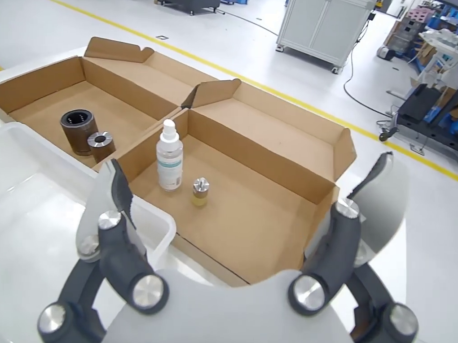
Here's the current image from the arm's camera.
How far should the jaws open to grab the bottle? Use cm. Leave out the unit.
3.8
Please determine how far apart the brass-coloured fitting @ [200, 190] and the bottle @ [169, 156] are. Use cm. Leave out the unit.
7.1
